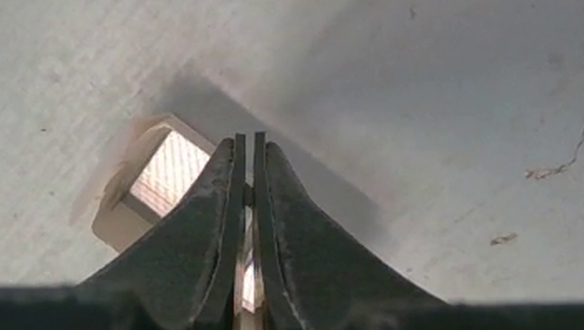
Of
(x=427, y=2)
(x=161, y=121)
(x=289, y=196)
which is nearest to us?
(x=289, y=196)

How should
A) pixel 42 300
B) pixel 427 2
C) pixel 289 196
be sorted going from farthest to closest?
pixel 427 2 → pixel 289 196 → pixel 42 300

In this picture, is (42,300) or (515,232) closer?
(42,300)

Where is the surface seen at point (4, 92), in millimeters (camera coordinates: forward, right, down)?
(174, -72, -18)

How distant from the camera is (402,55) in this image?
0.153 m

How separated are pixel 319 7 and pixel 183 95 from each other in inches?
1.51

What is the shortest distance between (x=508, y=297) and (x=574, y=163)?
0.117 ft

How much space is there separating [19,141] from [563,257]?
13.2 centimetres

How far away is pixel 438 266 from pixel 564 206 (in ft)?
0.102

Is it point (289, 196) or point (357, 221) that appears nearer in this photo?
point (289, 196)

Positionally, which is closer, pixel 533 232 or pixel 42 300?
pixel 42 300

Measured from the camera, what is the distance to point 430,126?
0.158 meters

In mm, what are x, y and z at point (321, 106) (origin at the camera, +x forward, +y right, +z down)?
(161, 6, -13)

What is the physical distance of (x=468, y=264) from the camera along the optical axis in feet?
0.556

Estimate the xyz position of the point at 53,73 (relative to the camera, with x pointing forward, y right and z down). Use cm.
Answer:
(16.9, -5.8, -2.2)

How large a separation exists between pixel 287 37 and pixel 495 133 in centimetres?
4.9

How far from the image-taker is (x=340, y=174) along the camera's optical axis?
0.546ft

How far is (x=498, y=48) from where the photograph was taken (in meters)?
0.149

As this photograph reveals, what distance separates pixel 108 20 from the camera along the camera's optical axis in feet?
0.530

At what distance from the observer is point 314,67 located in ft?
0.515

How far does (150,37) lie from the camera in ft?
0.529

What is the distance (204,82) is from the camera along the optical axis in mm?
163
